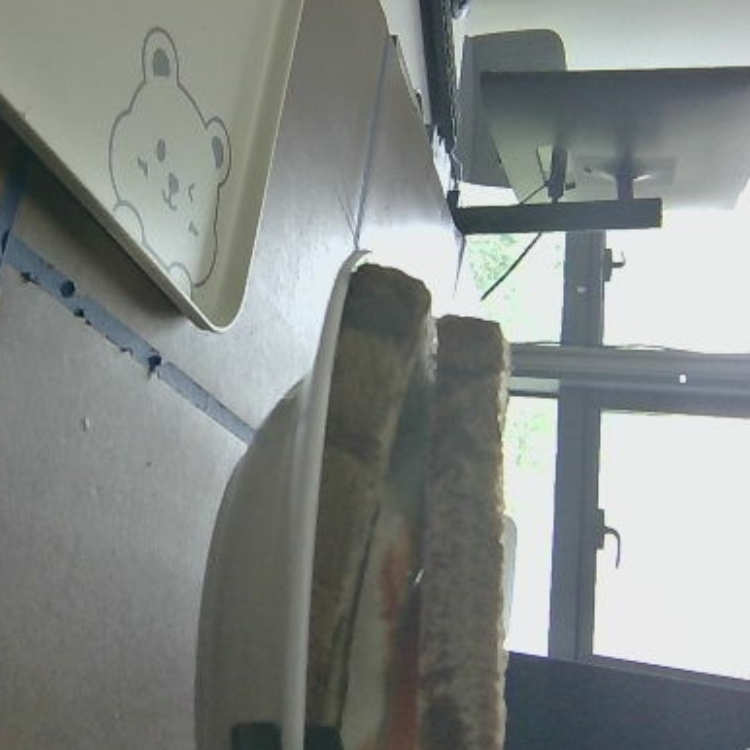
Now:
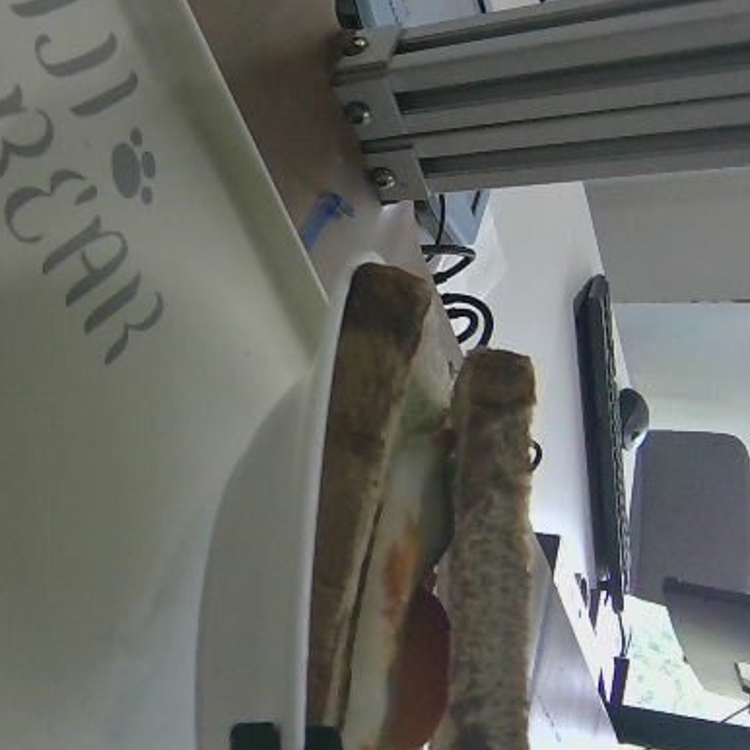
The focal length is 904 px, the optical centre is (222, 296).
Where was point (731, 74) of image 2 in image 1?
out of view
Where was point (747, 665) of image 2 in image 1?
[547, 148]
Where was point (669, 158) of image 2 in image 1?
out of view
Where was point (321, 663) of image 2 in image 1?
moved
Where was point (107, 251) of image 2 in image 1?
out of view
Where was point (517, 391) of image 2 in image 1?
moved
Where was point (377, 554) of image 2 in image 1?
moved
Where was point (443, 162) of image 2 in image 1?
out of view
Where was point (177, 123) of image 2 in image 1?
out of view
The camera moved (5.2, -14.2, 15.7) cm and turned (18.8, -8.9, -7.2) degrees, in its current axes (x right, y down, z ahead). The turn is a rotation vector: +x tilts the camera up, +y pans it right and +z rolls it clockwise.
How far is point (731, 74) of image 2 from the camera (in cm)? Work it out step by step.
Same point in image 1: out of view, so can't triangulate
Depth ≈ 29.1 cm
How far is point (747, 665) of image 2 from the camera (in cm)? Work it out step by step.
Same point in image 1: (547, 148)
Lens distortion: small
Without the rotation = (547, 148) rotated by (-18.8, 8.9, 7.2) degrees = (719, 502)
Disparity in y = 502 - 665 = -163 px
Pixels from centre = 502 - 296 = 206 px
Depth = (focal length * move down - pixels from centre * move ahead) / disparity = (904 * (-14.2) - 206 * 15.7) / (-163) = (-12836.8 - 3234.2) / (-163) = -16071 / (-163) = 98.6 cm
